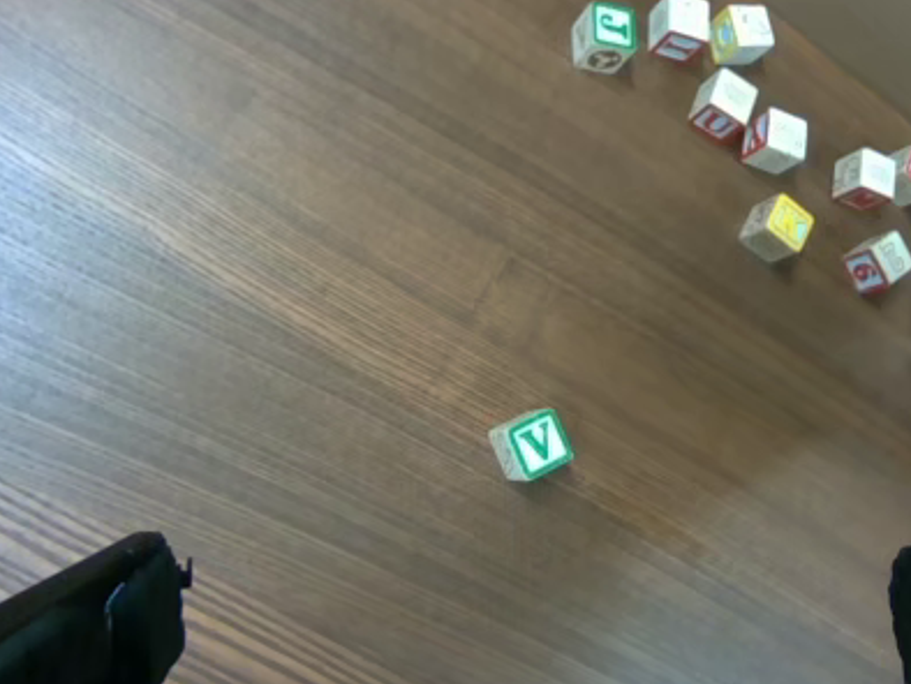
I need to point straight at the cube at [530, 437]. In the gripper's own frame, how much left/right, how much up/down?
Left by 10mm, then down by 161mm.
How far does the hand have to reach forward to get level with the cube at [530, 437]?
Around 253mm.
